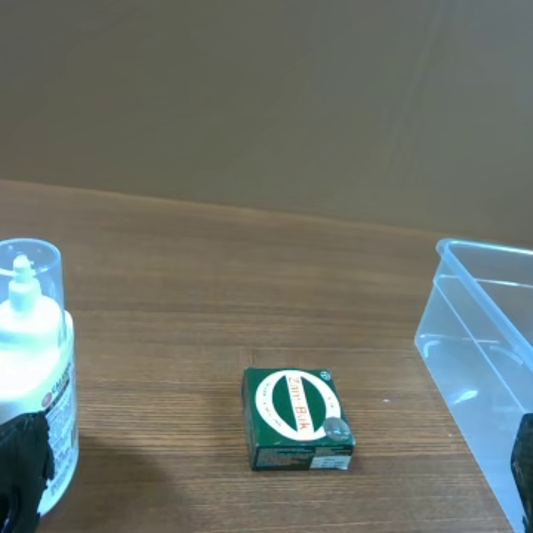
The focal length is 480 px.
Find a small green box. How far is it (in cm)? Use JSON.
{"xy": [299, 436], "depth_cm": 28.7}
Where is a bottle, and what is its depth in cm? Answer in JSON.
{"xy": [28, 370], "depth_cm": 19.5}
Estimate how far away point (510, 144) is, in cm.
63.8
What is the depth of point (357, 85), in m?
0.568
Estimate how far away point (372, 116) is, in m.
0.591
